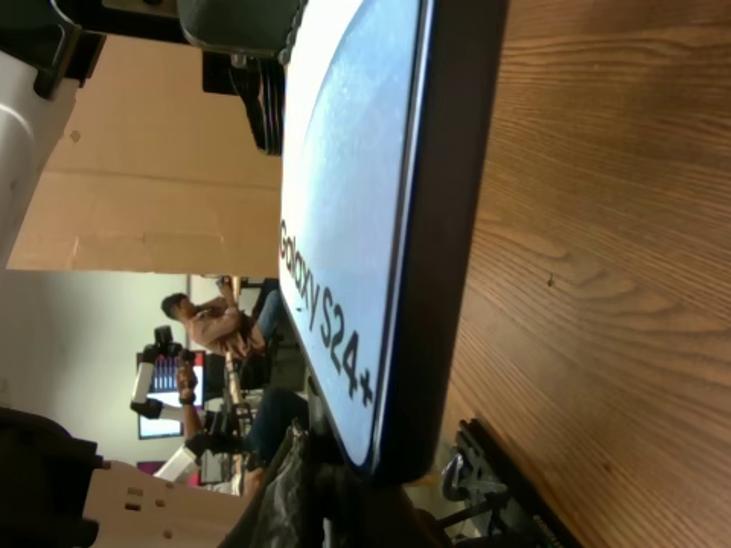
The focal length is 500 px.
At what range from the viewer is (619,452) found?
35.6 centimetres

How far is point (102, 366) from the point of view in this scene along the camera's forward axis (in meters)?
3.887

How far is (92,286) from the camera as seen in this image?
3.824m

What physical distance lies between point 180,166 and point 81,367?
376.2cm

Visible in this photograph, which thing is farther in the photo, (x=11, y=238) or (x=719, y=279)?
(x=719, y=279)

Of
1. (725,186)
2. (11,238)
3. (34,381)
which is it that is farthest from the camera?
(34,381)

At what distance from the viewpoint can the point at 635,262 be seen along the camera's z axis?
1.138ft

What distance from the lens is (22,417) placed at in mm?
254

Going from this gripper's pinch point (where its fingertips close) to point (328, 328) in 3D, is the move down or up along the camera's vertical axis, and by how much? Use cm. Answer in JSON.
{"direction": "up", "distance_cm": 2.6}

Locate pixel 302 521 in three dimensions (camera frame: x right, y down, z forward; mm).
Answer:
(-8, 30, 59)

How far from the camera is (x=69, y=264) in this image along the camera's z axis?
0.772 m

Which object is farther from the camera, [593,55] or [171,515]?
[593,55]

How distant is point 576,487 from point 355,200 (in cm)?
40.8

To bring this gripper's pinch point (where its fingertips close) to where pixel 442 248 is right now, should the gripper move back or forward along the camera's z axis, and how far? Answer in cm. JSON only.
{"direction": "back", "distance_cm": 4.4}

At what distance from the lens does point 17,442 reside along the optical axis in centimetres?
23.9

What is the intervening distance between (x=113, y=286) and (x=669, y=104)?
4.194m

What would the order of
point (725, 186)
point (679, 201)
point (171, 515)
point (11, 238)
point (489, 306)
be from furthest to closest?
point (489, 306) > point (679, 201) > point (725, 186) > point (171, 515) > point (11, 238)

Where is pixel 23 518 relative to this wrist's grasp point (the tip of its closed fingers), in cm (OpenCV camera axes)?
(-14.8, 7.4, 11.7)

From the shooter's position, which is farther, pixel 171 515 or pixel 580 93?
pixel 580 93

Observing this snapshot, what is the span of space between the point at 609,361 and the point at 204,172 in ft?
2.129

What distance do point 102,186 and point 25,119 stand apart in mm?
664

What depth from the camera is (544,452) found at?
1.402 feet

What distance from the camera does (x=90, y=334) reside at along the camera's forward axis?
3.858m

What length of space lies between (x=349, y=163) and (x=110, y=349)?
4.402m

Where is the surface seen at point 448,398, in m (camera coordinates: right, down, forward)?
(0.095, 0.143, 0.577)

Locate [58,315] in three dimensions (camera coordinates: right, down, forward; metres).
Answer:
(-2.421, 0.329, 3.781)

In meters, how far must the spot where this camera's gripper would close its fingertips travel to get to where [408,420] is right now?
0.043
